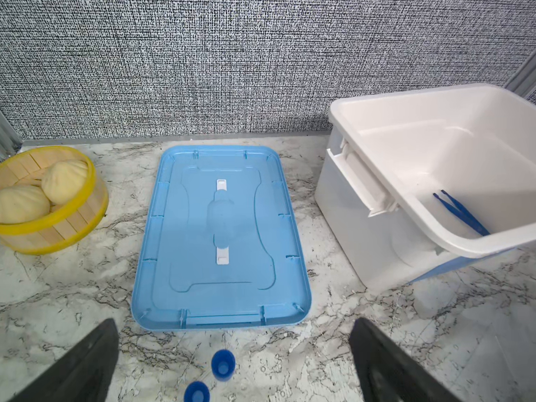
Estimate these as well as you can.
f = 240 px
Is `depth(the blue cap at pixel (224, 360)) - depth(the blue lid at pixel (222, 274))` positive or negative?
negative

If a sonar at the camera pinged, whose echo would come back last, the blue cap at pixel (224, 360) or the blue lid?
the blue lid

